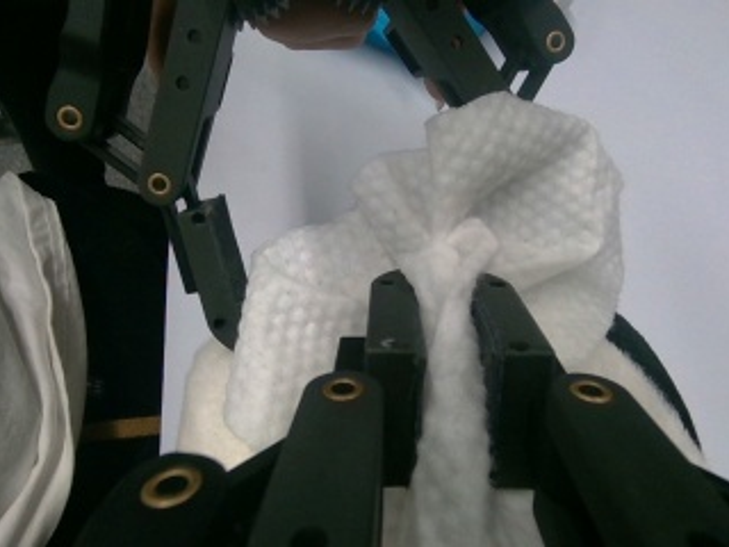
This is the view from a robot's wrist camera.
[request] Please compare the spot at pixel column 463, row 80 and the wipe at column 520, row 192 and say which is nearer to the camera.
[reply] The wipe at column 520, row 192.
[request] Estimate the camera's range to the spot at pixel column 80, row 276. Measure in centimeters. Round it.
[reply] 35 centimeters.
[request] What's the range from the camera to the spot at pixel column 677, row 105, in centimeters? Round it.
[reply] 35 centimeters.
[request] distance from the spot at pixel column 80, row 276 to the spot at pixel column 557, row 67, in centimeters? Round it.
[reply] 38 centimeters.
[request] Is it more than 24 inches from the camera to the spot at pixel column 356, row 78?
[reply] Nope.
